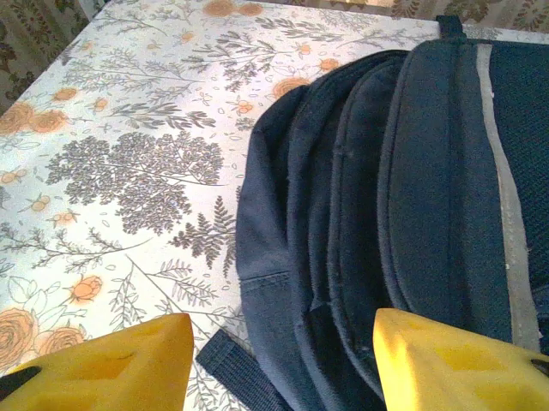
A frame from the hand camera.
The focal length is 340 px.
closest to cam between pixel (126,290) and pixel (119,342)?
pixel (119,342)
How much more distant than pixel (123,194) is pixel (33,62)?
148 mm
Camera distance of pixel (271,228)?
183 mm
